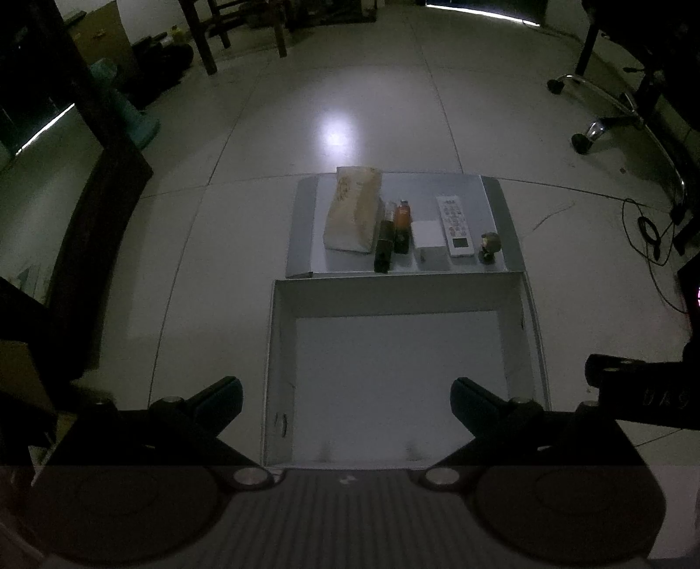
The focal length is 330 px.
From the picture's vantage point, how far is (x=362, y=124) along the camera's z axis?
759 millimetres

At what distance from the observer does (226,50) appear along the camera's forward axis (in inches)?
45.42

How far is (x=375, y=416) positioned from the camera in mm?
476

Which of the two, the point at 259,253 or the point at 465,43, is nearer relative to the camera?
the point at 259,253

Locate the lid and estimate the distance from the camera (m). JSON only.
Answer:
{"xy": [302, 228], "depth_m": 0.619}

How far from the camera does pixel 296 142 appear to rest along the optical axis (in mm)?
746

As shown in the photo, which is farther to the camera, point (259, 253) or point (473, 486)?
point (259, 253)

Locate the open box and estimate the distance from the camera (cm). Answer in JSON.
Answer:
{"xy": [531, 314], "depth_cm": 39.2}

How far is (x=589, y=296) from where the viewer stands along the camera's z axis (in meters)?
0.520

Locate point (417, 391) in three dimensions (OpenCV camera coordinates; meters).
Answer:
(0.107, 0.141, 0.486)

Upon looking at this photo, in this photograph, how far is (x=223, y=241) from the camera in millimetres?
633

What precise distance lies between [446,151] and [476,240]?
0.888ft

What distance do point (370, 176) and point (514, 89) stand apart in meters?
0.790

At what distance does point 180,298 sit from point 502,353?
1.986 feet

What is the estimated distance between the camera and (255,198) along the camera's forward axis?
0.675 meters

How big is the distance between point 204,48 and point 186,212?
915mm

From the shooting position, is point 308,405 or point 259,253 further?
point 259,253

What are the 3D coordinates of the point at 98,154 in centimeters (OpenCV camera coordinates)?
(-59.9, -35.2, 54.5)

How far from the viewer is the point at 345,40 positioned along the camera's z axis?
1051 millimetres
